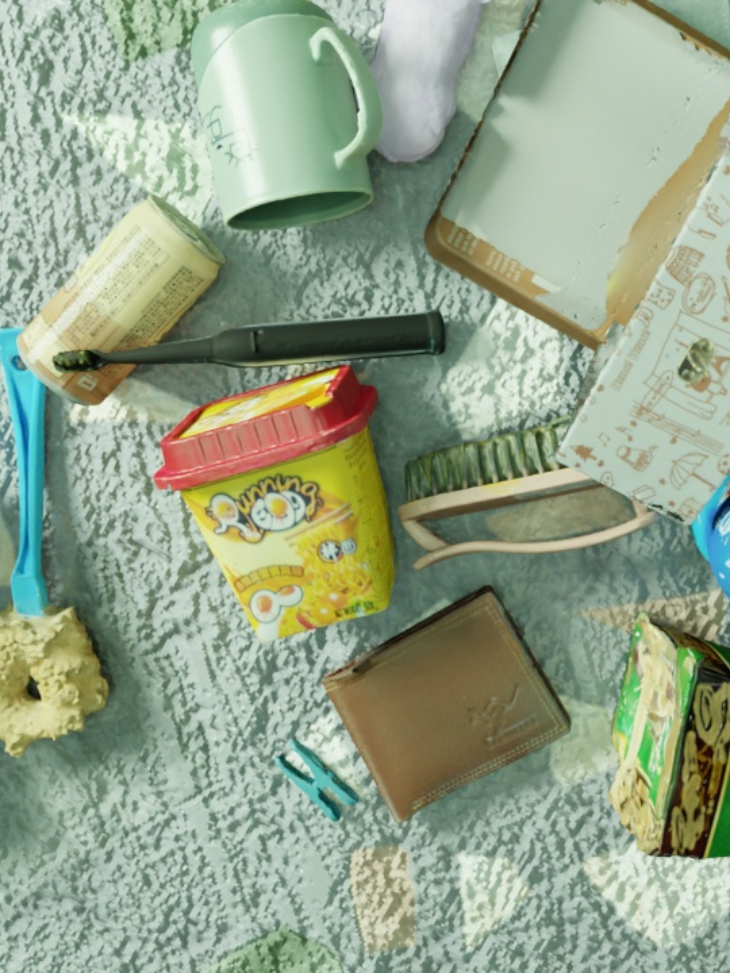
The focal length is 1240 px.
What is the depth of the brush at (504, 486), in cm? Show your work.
Edges: (413, 566), (654, 514)
True span parallel to the image plane ≈ 13.9 cm
Span in the image = √((654 − 413)² + (566 − 514)²) = 247 px
Distance = focal length × true span ÷ span in the image = 1240 × 13.9 ÷ 247 = 69.8 cm
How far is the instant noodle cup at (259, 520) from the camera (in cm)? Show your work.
Edges: (252, 390), (317, 628)
True span parallel to the image plane ≈ 13.7 cm
Span in the image = √((317 − 252)² + (628 − 390)²) = 247 px
Distance = focal length × true span ÷ span in the image = 1240 × 13.7 ÷ 247 = 68.8 cm
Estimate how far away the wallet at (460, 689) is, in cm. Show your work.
Edges: (356, 749), (532, 652)
True span parallel to the image plane ≈ 11.9 cm
Span in the image = √((532 − 356)² + (749 − 652)²) = 201 px
Distance = focal length × true span ÷ span in the image = 1240 × 11.9 ÷ 201 = 73.4 cm
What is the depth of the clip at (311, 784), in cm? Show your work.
Edges: (289, 741), (354, 805)
True span parallel to the image plane ≈ 5.5 cm
Span in the image = √((354 − 289)² + (805 − 741)²) = 91 px
Distance = focal length × true span ÷ span in the image = 1240 × 5.5 ÷ 91 = 74.9 cm
